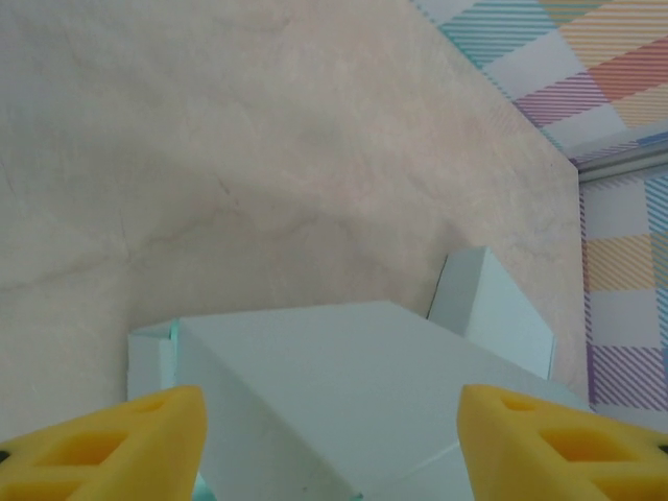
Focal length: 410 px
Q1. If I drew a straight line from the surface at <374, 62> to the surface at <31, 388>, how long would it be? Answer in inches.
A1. Approx. 12.8 in.

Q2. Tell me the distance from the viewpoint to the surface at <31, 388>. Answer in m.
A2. Approx. 0.168 m.

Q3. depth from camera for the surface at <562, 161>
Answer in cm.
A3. Approx. 62.4 cm.

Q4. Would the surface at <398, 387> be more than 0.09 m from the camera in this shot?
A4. Yes.

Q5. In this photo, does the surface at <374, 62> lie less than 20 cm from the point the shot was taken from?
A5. No.

